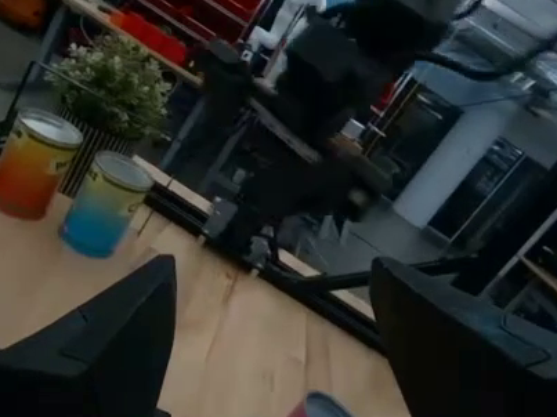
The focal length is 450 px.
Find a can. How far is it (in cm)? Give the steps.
Location: (46, 138)
Opposite edges: (7, 213), (55, 116)
Size in the image = √((55 − 7)² + (213 − 116)²) = 108 px
Actual size ≈ 11.3 cm
Depth = focal length × actual size / size in the image = 450 × 11.3 / 108 = 47.1 cm
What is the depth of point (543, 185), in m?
0.672
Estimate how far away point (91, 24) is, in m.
2.944
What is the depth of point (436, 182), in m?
4.751
